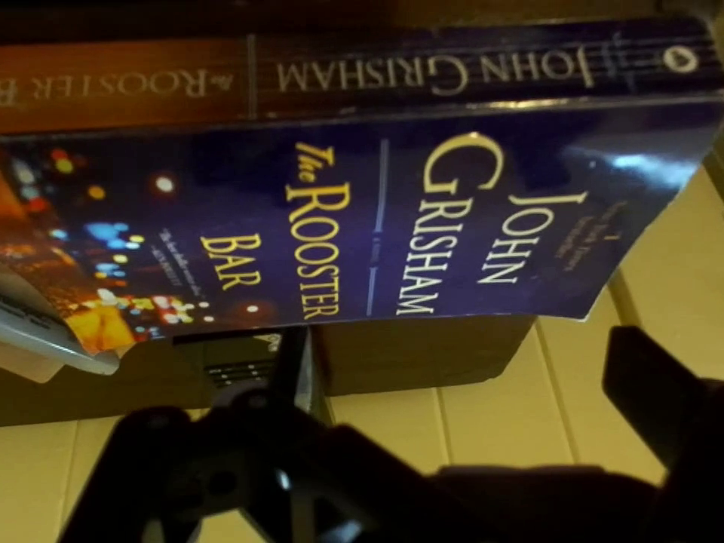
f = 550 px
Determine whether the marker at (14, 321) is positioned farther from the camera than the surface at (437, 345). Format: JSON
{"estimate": false}
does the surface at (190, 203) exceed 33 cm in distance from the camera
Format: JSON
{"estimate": false}
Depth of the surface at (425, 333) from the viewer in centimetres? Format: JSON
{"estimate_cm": 28.6}
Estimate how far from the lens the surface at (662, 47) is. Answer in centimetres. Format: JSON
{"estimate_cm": 12.4}
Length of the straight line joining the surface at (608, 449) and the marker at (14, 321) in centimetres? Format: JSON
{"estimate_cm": 35.5}
